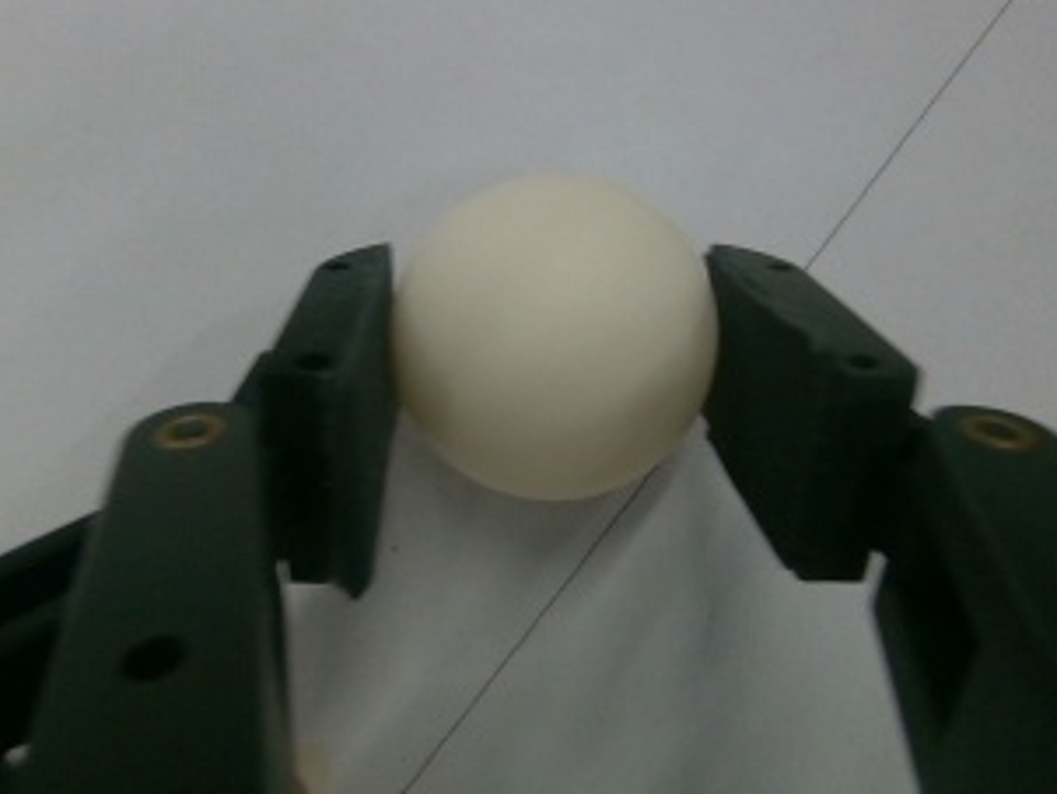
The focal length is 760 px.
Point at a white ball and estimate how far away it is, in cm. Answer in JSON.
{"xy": [554, 313], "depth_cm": 8.0}
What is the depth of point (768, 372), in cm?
8.6
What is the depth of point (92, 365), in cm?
10.7
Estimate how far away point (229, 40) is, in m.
0.126
